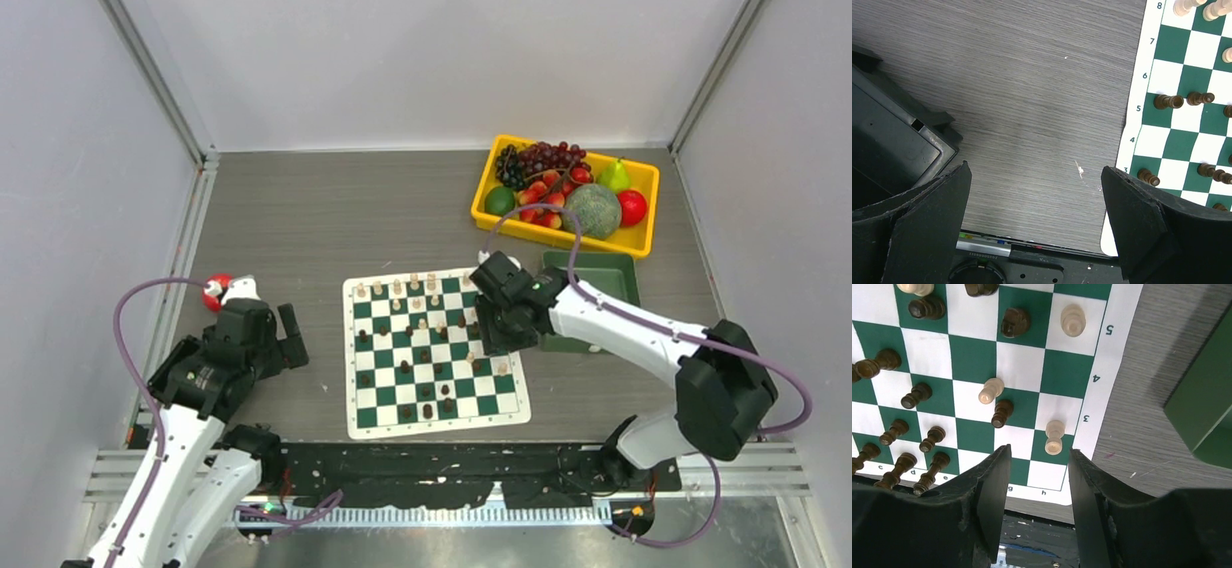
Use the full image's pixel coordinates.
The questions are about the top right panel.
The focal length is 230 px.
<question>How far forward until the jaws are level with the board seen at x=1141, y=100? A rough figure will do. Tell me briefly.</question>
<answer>Roughly 12 cm ahead of the tips.</answer>
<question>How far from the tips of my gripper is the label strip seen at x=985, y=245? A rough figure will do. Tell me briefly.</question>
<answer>The gap is 17 cm.</answer>
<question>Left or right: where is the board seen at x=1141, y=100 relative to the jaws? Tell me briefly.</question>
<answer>Going by the photo, right.</answer>
